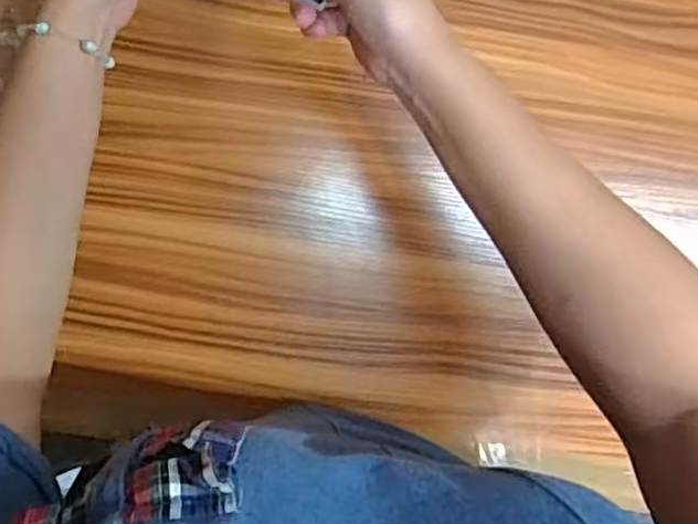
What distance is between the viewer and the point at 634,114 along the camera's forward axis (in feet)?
1.749

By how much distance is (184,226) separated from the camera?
1.634 feet

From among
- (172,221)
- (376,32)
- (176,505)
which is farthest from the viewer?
(172,221)

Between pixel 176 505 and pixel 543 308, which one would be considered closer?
pixel 176 505

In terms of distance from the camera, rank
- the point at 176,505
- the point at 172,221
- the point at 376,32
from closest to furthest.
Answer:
the point at 176,505 < the point at 376,32 < the point at 172,221

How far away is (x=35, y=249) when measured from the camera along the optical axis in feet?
1.136

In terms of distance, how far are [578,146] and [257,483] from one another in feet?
1.271

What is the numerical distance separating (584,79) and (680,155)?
0.095 meters

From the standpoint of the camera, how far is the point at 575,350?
1.151 feet

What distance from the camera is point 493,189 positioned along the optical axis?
13.59 inches

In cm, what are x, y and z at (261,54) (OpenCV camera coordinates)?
(-6.8, -15.8, 48.8)

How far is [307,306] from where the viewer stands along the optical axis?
1.690 feet

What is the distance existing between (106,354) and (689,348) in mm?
356

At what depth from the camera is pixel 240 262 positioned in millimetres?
510

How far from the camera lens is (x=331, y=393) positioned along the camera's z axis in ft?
1.690

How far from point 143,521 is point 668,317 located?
237 millimetres

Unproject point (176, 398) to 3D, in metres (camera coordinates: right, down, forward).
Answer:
(-0.126, 0.095, 0.489)

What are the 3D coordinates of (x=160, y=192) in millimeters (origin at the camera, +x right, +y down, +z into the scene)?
(-143, -53, 489)

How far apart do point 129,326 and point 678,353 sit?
0.343m

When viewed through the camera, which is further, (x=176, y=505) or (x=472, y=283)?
(x=472, y=283)

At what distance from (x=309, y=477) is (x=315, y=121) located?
1.002 ft

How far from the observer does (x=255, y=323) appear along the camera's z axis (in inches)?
20.07
